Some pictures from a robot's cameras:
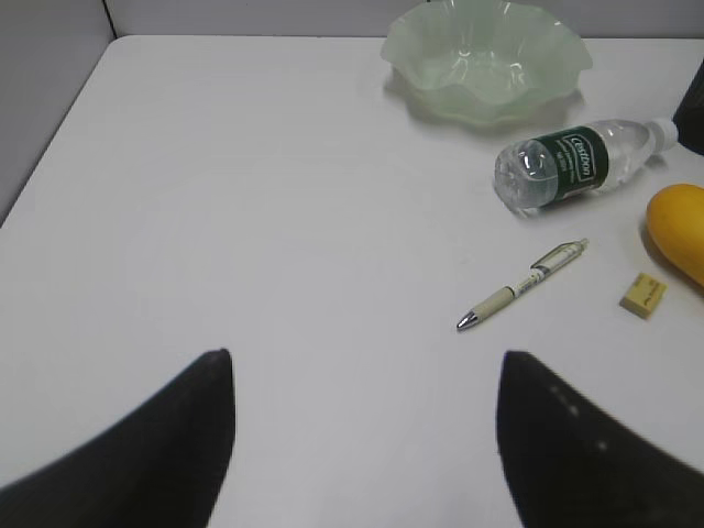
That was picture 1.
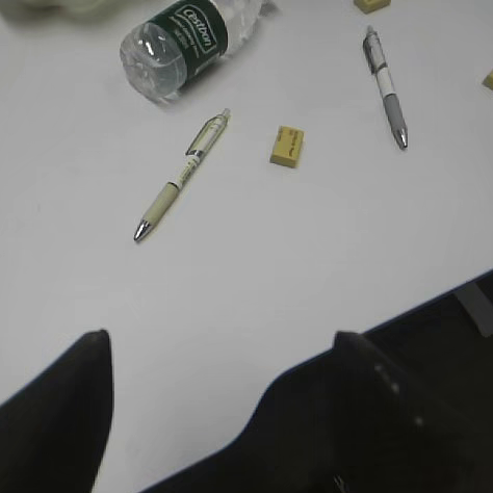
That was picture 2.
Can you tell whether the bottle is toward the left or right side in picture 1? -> Right
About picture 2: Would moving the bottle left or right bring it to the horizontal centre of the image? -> Right
